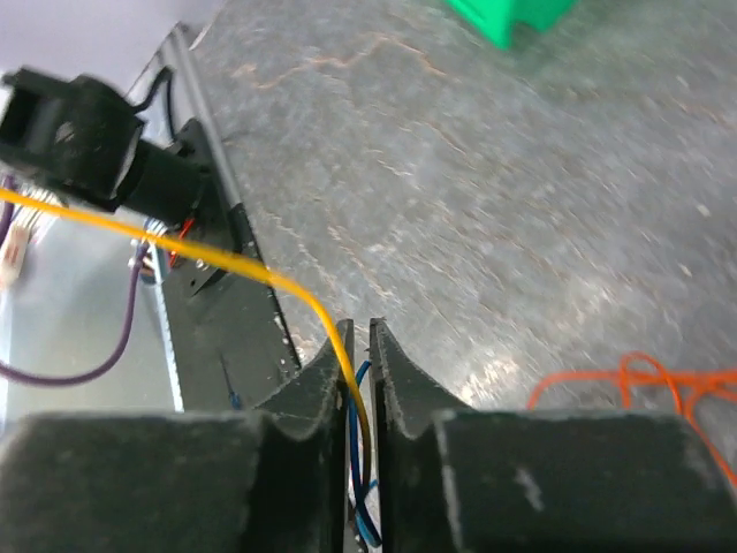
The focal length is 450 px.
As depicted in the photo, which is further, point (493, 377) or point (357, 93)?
point (357, 93)

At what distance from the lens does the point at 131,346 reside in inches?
16.86

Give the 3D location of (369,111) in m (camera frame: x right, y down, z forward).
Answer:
(0.002, -0.117, 0.317)

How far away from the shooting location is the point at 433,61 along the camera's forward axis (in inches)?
11.51

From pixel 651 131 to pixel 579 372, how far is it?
4.45 inches

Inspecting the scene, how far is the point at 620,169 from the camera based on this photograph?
8.06 inches

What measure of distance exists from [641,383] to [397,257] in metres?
0.14

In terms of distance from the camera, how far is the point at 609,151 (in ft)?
0.69

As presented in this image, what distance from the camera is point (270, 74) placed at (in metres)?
0.41

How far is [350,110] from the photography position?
0.33 metres

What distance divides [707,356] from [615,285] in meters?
0.04

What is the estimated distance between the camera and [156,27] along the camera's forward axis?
577mm

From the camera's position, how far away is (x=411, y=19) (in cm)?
31.5

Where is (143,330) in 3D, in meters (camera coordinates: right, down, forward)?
(-0.211, 0.050, 0.423)

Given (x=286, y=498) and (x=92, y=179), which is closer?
(x=286, y=498)

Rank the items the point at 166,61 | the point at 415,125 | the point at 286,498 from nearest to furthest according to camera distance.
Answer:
the point at 286,498 < the point at 415,125 < the point at 166,61

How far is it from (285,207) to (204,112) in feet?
0.66

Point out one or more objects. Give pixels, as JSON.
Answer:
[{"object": "yellow cable", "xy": [248, 267]}]
